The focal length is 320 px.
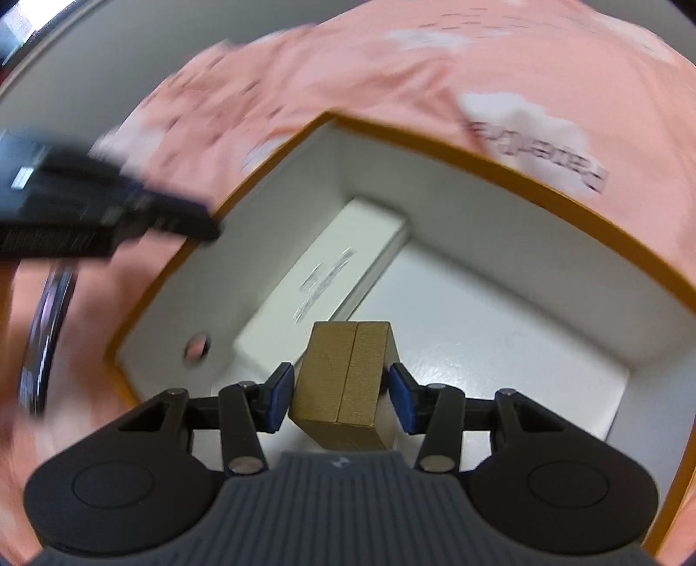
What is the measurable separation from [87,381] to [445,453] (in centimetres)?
28.7

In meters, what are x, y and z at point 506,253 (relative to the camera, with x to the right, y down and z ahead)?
(0.106, -0.026, 0.192)

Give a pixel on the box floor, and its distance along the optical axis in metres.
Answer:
[500,331], 0.224 metres

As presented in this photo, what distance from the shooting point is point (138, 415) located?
69mm

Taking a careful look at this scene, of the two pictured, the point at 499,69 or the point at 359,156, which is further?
the point at 499,69

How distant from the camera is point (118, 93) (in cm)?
82.2

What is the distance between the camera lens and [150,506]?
0.04 meters

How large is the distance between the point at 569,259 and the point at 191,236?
21.2 centimetres

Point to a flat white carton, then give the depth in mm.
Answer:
(339, 261), 248 mm

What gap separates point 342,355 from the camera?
143mm

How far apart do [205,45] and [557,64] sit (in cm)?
125.7

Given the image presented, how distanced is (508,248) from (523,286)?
0.04 m

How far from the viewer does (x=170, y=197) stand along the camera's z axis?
5.93 inches

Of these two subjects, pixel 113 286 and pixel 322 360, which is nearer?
pixel 322 360

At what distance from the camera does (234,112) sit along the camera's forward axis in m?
0.39

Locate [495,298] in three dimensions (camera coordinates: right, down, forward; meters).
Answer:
(0.117, 0.004, 0.232)

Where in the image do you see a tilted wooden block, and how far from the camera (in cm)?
(344, 383), 13.5 cm

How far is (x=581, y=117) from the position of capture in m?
0.20

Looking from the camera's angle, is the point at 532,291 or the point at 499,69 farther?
the point at 499,69

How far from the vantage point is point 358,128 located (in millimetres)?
189
